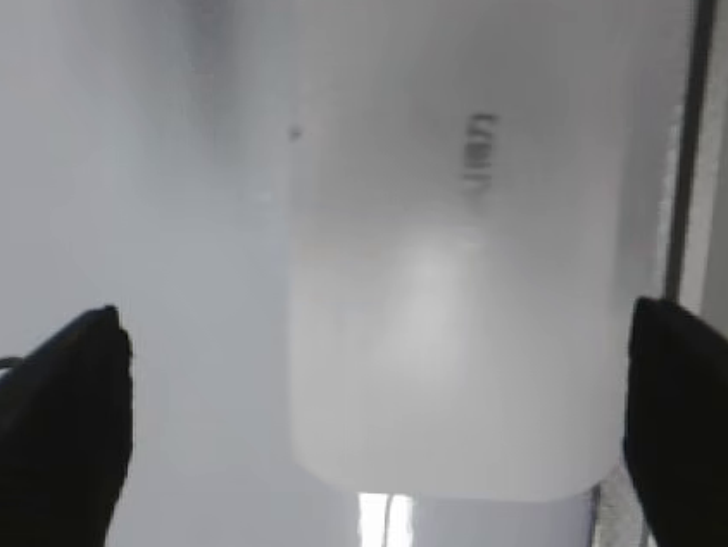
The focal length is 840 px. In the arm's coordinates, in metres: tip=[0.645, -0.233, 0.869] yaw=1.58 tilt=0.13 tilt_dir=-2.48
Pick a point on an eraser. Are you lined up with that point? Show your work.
Eraser: at (485, 149)
Going straight down, the gripper lands at: (389, 254)
Error right in the picture ≈ 0.017 m
Error up in the picture ≈ 0.022 m
Picture right, in the arm's axes = (cos(yaw), sin(yaw)) = (cos(1.58), sin(1.58)) = (-0.009, 1.000)
Picture up, in the arm's axes = (-sin(yaw), cos(yaw)) = (-1.000, -0.009)
Move = error right × picture right + error up × picture up = 0.017 × (-0.009, 1.000) + 0.022 × (-1.000, -0.009) = (-0.022, 0.017) m
Goal = tip + move = (0.645, -0.233) + (-0.022, 0.017) = (0.623, -0.216) m
Distance to move = √((-0.022)² + 0.017²) = 0.028 m
Lined up (within 0.02 m)? 0.028 ≥ 0.02, so no
